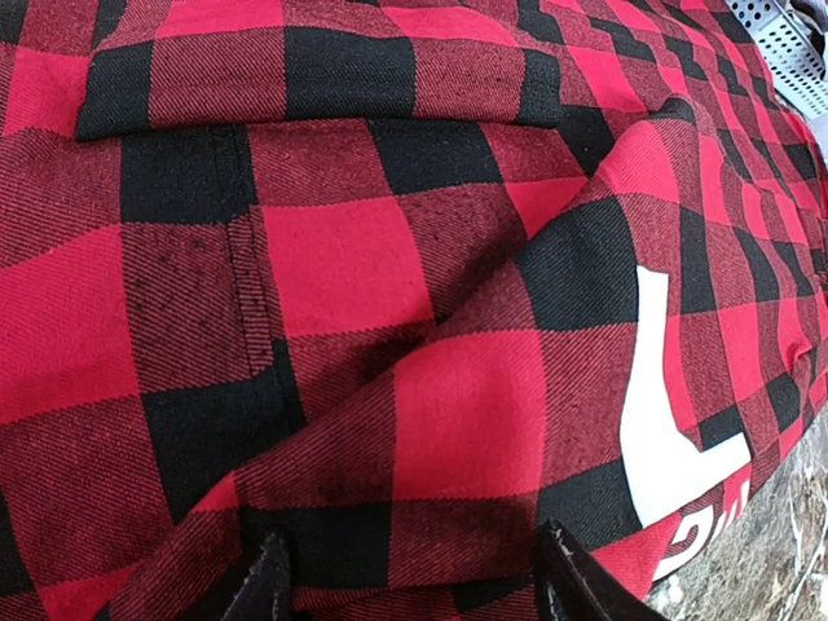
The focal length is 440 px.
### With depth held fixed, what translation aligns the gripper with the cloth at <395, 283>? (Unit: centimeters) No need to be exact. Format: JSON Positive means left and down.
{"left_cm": 0, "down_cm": -5}

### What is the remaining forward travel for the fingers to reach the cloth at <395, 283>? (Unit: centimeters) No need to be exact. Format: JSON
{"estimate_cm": 5}

